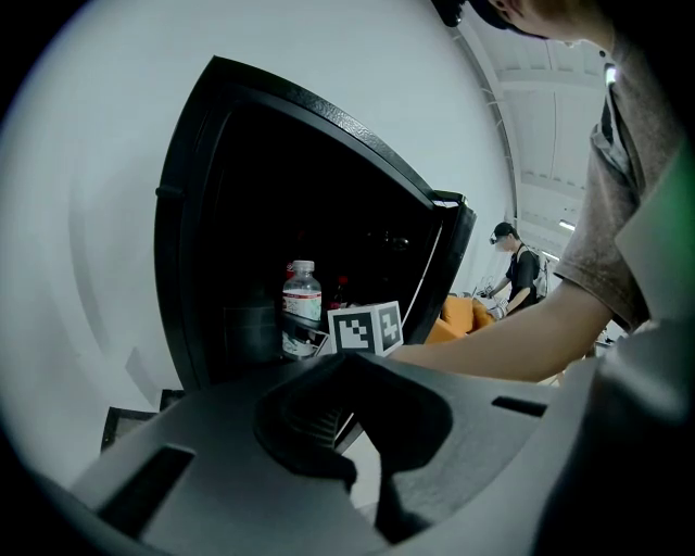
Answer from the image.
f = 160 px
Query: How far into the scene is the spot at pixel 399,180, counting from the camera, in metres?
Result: 0.177 metres.
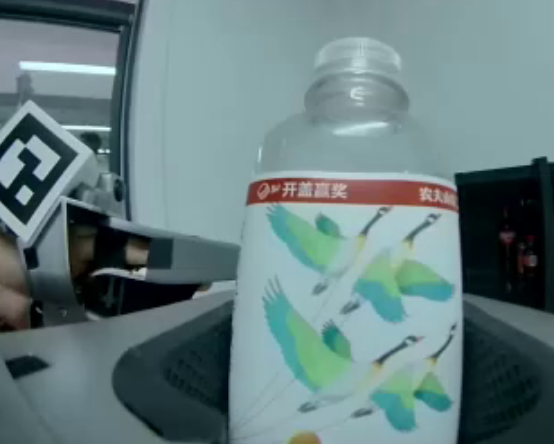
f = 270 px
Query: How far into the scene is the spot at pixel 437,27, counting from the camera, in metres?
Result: 0.846 metres.
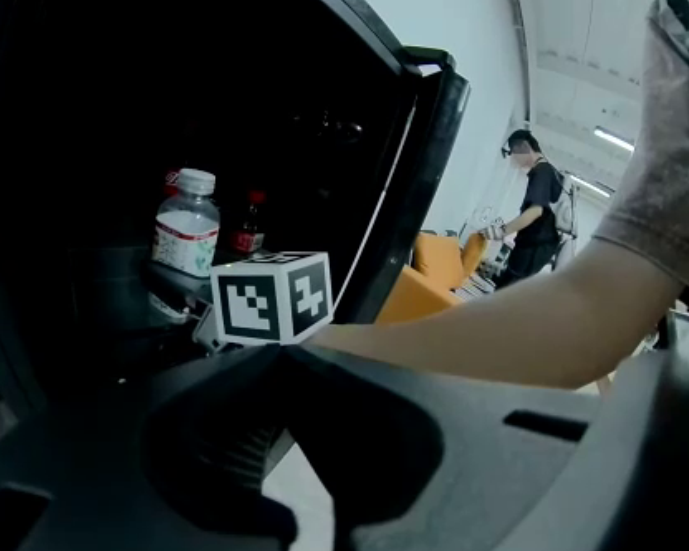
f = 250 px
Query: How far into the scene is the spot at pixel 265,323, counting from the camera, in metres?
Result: 0.178 metres.
